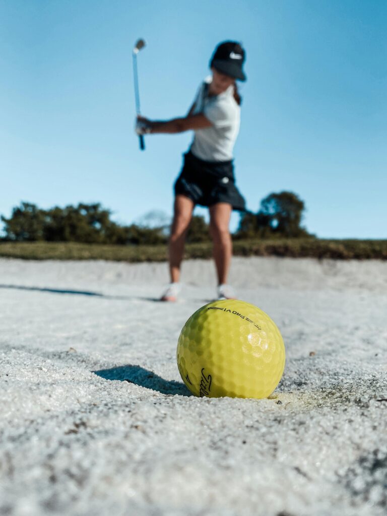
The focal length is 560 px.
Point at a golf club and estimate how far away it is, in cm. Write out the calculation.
Location: (135, 77)
Endpoints: (137, 40), (142, 149)
Span in pixels = √((142 - 137)² + (149 - 40)²) = 109 px
Real span ≈ 77.6 cm
Depth = focal length × real span / span in pixels = 560 × 77.6 / 109 = 398.7 cm
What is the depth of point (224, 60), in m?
3.037
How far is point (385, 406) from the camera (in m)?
1.519
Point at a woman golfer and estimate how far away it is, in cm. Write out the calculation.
Location: (208, 165)
Endpoints: (175, 299), (220, 43)
Span in pixels = √((220 - 175)² + (299 - 43)²) = 260 px
Real span ≈ 146.2 cm
Depth = focal length × real span / span in pixels = 560 × 146.2 / 260 = 314.9 cm
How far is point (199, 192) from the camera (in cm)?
317.9
